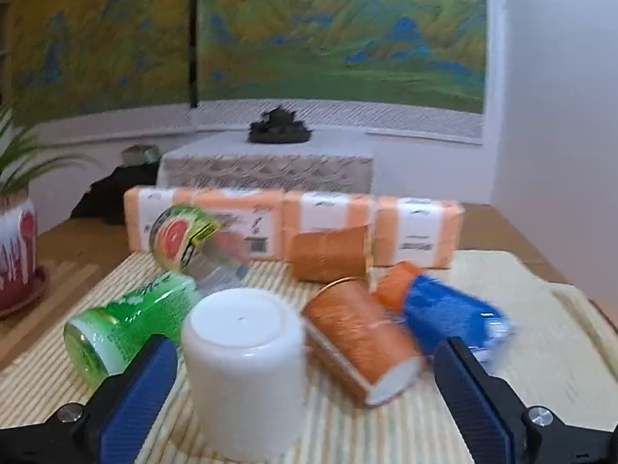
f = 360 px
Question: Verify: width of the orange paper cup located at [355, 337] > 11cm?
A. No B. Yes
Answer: A. No

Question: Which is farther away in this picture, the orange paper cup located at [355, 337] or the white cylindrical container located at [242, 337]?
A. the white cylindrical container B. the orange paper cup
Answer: B. the orange paper cup

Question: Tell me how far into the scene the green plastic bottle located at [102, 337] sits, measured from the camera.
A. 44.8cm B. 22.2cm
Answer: B. 22.2cm

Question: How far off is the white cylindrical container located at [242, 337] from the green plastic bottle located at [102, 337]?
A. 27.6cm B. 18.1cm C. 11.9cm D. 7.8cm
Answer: C. 11.9cm

